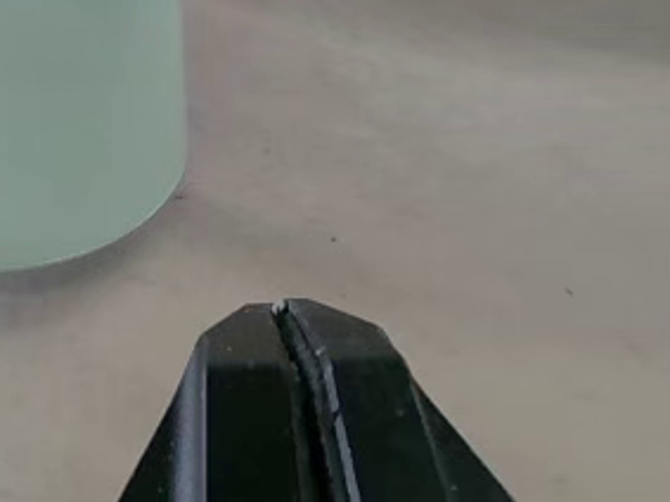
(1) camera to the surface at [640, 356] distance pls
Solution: 0.191 metres or so.
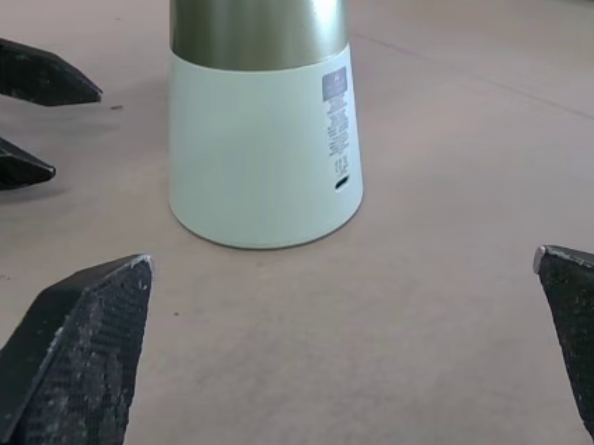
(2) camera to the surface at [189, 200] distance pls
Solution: 0.211 metres or so.
